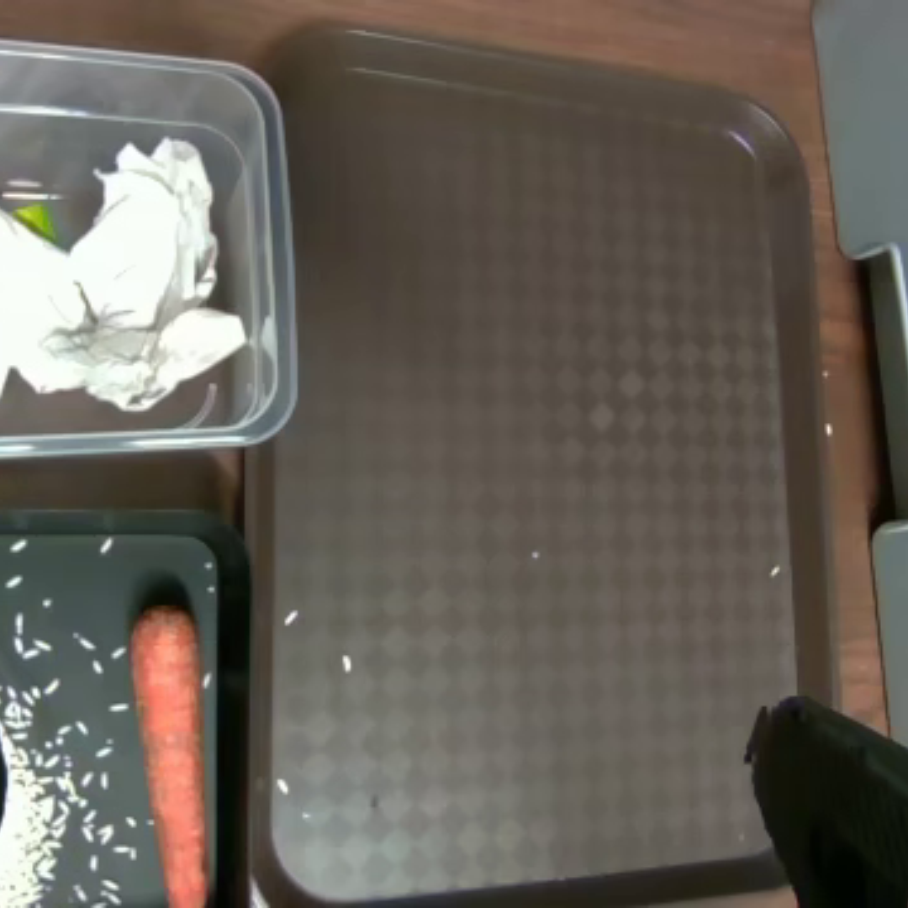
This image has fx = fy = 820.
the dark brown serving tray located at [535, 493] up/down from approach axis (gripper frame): 120 mm down
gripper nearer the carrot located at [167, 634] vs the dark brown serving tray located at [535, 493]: the carrot
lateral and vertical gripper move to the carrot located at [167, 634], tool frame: 79 mm left, 132 mm down
